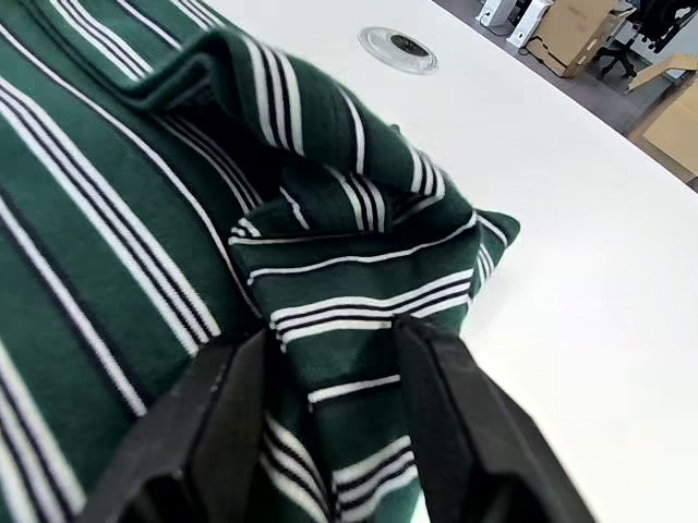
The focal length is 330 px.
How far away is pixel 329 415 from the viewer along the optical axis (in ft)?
0.288

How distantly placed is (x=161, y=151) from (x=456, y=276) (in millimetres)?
107

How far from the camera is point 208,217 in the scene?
105 mm

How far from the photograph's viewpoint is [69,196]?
9.1 centimetres

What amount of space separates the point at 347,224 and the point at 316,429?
0.210 feet

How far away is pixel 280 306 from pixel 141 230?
0.152 ft

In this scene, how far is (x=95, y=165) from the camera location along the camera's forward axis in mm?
98

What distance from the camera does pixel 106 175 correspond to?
3.85 inches

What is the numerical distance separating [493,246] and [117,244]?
13.3cm

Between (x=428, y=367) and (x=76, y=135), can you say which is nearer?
(x=428, y=367)

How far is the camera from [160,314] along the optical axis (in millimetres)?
91

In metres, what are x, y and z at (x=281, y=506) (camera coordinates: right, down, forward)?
(-0.016, 0.054, 0.081)

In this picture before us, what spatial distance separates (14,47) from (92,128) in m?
0.065

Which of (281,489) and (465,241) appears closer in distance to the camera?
(281,489)

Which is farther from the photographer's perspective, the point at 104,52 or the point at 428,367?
the point at 104,52

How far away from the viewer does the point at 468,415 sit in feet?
0.198

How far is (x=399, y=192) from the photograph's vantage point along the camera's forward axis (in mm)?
114

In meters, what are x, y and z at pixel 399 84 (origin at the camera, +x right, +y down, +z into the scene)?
(0.038, -0.145, 0.238)

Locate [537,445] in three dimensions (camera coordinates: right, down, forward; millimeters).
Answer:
(34, 28, 59)

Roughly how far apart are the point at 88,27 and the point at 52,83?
0.153 feet

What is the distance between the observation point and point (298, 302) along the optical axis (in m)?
0.093
